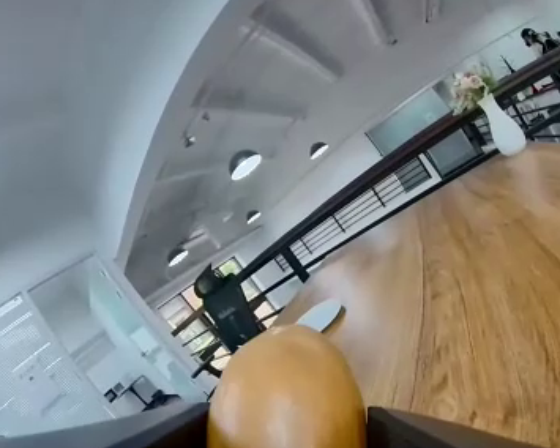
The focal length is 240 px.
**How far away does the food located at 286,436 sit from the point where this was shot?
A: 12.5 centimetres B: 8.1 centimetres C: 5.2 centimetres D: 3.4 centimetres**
C

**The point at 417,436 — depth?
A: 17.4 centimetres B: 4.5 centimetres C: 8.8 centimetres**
B

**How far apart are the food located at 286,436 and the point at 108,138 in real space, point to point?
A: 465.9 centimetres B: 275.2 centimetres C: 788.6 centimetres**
B

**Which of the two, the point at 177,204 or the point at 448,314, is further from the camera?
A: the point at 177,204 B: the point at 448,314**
A

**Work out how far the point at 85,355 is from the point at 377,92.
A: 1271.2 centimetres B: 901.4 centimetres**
B

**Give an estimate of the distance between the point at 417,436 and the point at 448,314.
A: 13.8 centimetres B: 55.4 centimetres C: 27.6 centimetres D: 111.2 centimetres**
C

